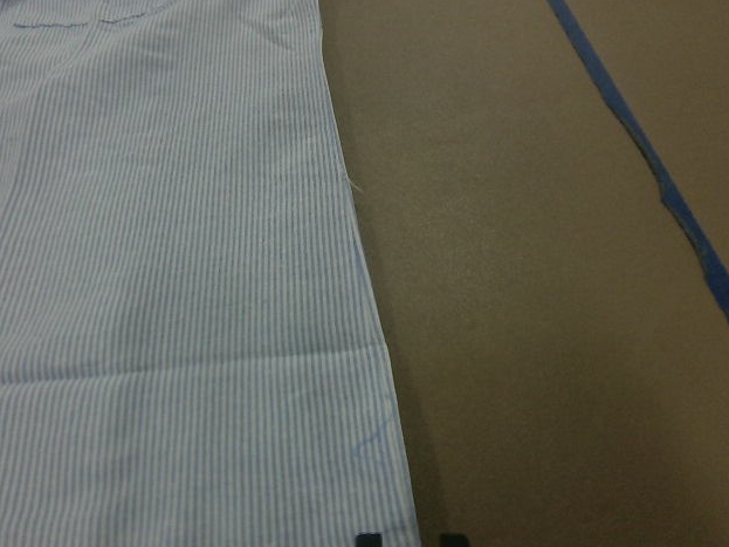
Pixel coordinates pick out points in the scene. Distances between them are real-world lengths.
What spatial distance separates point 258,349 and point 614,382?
5.03 inches

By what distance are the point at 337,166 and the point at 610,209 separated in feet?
0.398

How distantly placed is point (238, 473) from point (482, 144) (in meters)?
0.181

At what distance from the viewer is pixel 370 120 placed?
0.274 meters

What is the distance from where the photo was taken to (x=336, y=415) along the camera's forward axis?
0.599 feet

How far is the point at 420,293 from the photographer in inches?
8.43

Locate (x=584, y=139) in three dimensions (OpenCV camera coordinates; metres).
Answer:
(0.105, -0.064, 0.259)

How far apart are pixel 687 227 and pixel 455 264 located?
0.326ft

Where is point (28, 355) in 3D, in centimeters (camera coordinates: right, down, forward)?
(-12.5, 3.0, 20.1)

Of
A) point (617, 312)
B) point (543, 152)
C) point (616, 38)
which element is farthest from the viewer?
point (616, 38)

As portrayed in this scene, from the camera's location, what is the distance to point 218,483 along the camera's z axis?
6.77 inches

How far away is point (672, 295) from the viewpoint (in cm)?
20.9

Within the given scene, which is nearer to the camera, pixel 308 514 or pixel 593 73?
pixel 308 514

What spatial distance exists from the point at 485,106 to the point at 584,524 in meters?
0.196

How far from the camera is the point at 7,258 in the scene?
22.9 cm

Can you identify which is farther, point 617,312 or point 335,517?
point 617,312

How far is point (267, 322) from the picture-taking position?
0.671 ft

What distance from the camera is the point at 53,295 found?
0.218 meters

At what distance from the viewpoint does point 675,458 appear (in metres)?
0.175

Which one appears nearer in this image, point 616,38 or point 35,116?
point 35,116

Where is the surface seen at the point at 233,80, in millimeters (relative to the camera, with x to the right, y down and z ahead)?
(-71, -104, 292)

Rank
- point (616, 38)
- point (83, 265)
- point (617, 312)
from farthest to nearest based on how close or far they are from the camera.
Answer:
point (616, 38) → point (83, 265) → point (617, 312)

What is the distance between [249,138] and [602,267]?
6.71 inches
